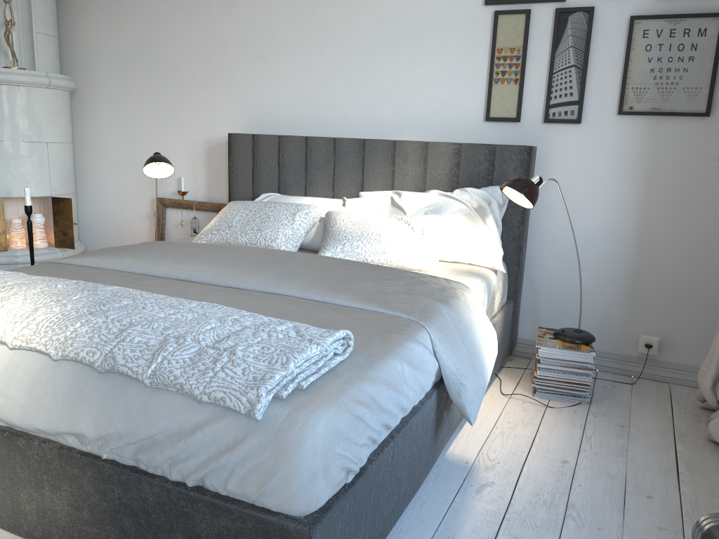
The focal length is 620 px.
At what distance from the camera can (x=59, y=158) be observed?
3780 mm

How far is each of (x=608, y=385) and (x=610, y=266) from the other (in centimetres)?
56

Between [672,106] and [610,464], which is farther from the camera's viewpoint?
[672,106]

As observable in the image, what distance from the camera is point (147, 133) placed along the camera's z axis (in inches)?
154

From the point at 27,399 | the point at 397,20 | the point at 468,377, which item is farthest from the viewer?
the point at 397,20

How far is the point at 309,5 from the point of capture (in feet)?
10.9

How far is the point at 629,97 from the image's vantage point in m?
2.77

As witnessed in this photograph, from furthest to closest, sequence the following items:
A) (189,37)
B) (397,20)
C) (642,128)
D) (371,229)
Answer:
(189,37), (397,20), (642,128), (371,229)

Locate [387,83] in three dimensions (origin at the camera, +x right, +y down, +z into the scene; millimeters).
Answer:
(144, -1024, 3221)

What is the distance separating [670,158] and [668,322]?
2.46 ft

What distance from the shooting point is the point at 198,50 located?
144 inches

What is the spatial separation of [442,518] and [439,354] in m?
0.47

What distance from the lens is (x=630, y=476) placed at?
205cm

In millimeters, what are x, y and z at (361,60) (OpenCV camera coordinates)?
(9, -1155, 3254)

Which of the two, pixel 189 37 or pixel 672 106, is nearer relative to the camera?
pixel 672 106

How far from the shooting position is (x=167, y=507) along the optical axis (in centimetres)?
133

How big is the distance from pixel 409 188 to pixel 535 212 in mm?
624

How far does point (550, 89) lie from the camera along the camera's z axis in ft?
9.47

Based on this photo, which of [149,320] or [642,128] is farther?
[642,128]

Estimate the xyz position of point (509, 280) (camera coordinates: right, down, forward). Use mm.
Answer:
(719, -3, 2985)

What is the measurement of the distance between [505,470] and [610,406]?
79 cm

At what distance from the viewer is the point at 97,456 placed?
141cm

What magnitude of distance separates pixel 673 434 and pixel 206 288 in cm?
181
